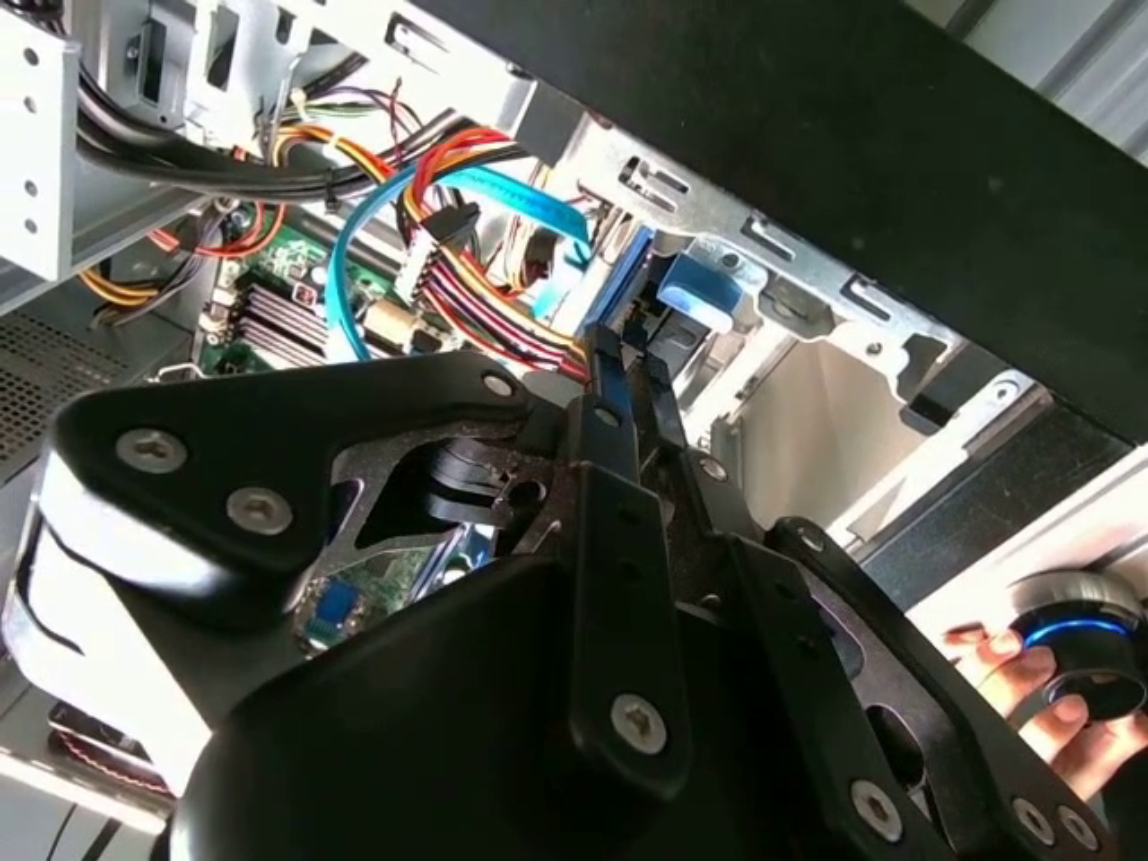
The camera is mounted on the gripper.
required jaw opening for the blue carrier - 1 centimetre.
